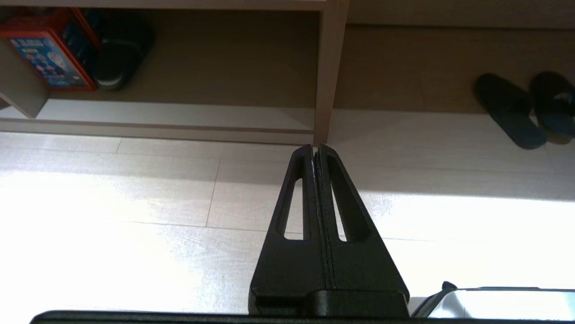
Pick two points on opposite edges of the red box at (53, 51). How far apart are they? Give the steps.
Actual size ≈ 17.1 cm
Edge pixels: (35, 70), (79, 25)
Size in pixels = sqrt((79 - 35)^2 + (70 - 25)^2) = 63 px
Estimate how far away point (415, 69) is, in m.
0.948
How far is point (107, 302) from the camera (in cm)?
65.7
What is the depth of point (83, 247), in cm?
71.8
